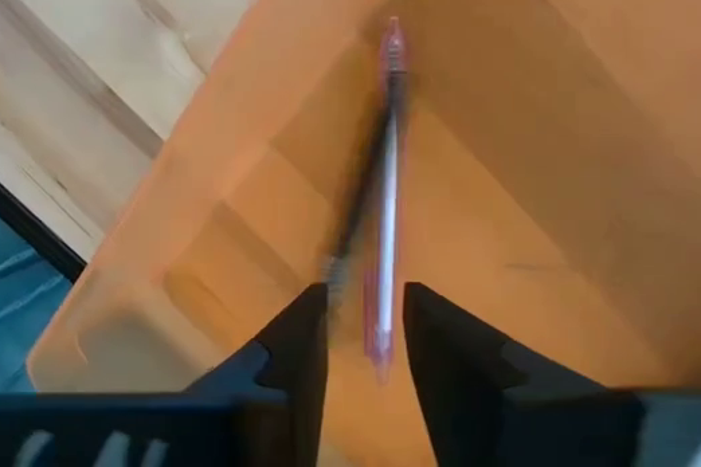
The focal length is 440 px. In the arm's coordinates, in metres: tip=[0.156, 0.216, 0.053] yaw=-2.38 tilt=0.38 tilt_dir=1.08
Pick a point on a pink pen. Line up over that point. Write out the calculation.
Pink pen: at (387, 185)
Spot straight below the gripper: (418, 205)
Gap right in the picture: about -0.011 m
Gap up in the picture: about 0.005 m
Picture right, in the arm's axes = (cos(yaw), sin(yaw)) = (cos(-2.38), sin(-2.38)) = (-0.724, -0.690)
Picture up, in the arm's axes = (-sin(yaw), cos(yaw)) = (0.690, -0.724)
Move = gap right * picture right + gap up * picture up = -0.011 * (-0.724, -0.690) + 0.005 * (0.690, -0.724) = (0.011, 0.004) m
Target = tip + move = (0.156, 0.216) + (0.011, 0.004) = (0.167, 0.220) m
Length of the move = sqrt(0.011^2 + 0.004^2) = 0.012 m
Lined up before the move (within 0.02 m)? 0.012 < 0.02, so yes
